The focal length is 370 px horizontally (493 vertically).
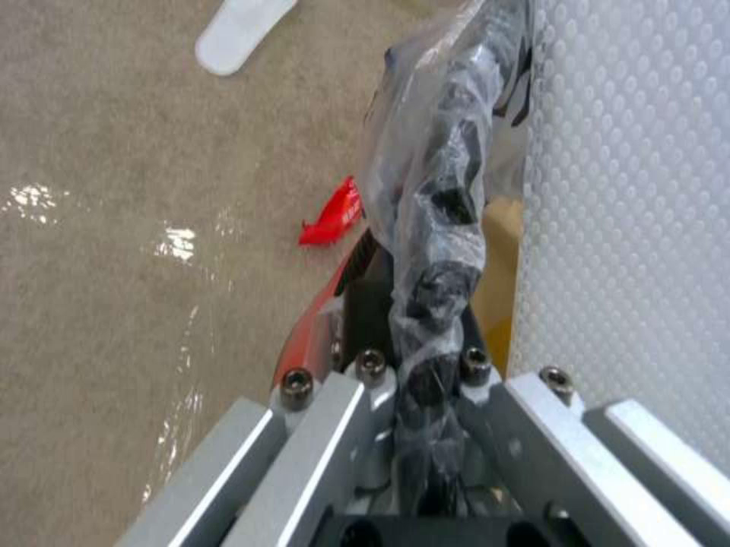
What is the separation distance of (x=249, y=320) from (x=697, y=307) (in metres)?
0.476

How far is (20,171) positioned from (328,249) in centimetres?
41.7

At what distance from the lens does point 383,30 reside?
2.743 ft

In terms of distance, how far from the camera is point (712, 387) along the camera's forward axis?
0.116m

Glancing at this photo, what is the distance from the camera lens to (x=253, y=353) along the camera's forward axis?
494 mm

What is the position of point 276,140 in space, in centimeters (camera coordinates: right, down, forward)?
(-15.0, -16.8, 63.9)

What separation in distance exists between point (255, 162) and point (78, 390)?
33.6 centimetres

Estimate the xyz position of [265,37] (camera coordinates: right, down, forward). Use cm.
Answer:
(-19.1, -33.8, 71.6)

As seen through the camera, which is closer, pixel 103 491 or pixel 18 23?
pixel 103 491

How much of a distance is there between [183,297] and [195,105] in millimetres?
265

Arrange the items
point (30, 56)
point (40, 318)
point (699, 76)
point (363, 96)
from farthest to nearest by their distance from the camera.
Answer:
1. point (363, 96)
2. point (30, 56)
3. point (40, 318)
4. point (699, 76)

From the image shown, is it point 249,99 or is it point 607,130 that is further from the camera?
point 249,99

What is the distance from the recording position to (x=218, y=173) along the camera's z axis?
1.905ft

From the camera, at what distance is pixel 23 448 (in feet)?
1.266

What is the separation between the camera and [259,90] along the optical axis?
668 mm

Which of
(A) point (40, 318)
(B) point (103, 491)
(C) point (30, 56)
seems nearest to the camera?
(B) point (103, 491)

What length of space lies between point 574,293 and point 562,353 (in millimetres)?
17

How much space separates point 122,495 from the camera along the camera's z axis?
39.7 cm

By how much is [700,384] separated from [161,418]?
1.577 feet

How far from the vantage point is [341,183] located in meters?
0.644

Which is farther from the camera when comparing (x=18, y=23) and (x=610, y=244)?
(x=18, y=23)

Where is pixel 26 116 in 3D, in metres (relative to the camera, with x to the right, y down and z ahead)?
(-0.473, -0.162, 0.518)

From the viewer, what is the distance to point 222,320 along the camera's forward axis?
49.8 centimetres
